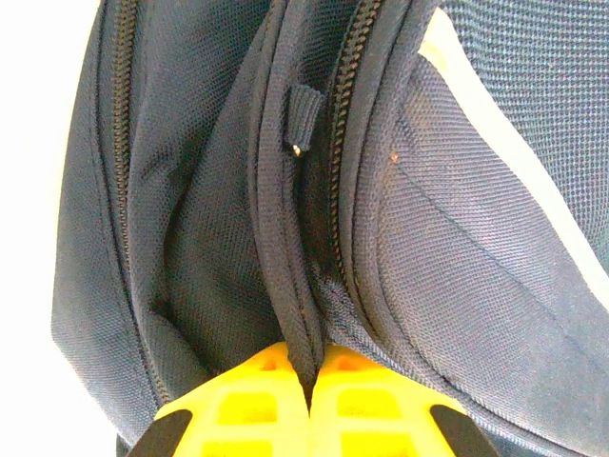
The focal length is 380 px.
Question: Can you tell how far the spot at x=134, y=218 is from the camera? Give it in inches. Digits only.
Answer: 3.5

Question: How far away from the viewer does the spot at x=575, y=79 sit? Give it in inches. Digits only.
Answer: 3.9

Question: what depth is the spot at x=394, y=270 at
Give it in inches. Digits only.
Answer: 3.7

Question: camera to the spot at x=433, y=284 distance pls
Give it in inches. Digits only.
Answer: 4.0

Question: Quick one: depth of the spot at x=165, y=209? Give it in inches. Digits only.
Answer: 3.6

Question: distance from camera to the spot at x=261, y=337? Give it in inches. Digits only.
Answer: 3.8

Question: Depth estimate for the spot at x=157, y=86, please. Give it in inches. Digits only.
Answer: 3.3

